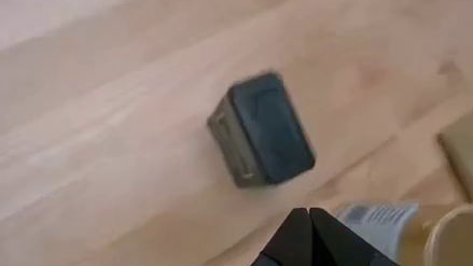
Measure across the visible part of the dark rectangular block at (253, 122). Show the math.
Real size ≈ 5.6 cm
Edges: (236, 82), (280, 183)
Size in pixels = √((280 - 236)² + (183 - 82)²) = 110 px
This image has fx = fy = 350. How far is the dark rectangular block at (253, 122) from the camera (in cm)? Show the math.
Distance from the camera = focal length · real size / size in pixels = 350 · 5.6 / 110 = 17.8 cm
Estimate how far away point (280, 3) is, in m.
0.276
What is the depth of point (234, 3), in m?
0.264
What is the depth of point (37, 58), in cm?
22.2
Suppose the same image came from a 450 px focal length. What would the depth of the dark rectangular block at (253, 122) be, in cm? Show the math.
Distance from the camera = focal length · real size / size in pixels = 450 · 5.6 / 110 = 22.9 cm
